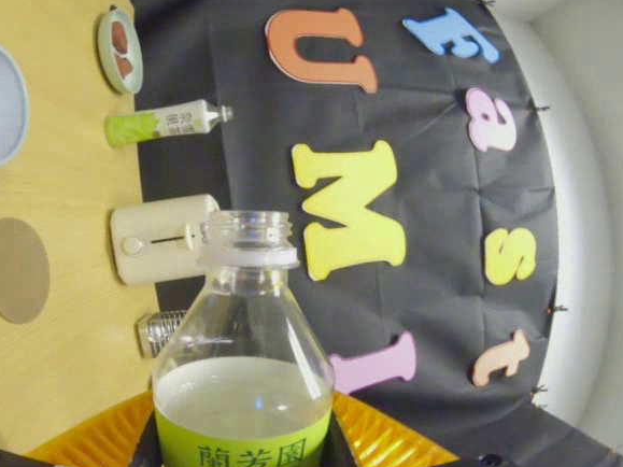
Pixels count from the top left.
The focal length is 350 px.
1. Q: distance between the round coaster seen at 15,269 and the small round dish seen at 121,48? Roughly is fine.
In the real scene, the round coaster seen at 15,269 and the small round dish seen at 121,48 are separated by 21 inches, point to point.
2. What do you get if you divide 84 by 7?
It is 12.
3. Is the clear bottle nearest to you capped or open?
The clear bottle is open, with no cap on it.
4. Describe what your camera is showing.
A sideways view shows a clear plastic bottle with a green label up close, with a pale wooden table holding a toaster, a tube and dishes, and colourful letters on a black cloth behind.
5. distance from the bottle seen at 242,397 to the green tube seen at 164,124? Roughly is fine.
The vector from the bottle seen at 242,397 to the green tube seen at 164,124 has a length of 20 inches.
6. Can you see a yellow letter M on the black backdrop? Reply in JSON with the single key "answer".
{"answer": "yes"}
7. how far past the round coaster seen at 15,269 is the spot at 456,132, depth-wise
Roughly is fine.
The additional distance from the camera to the spot at 456,132, beyond the round coaster seen at 15,269, is 27 inches.
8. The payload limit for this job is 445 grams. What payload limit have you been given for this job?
The payload limit for this job is 445 grams.
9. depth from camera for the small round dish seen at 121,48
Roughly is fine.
The camera depth at the small round dish seen at 121,48 is 20 inches.
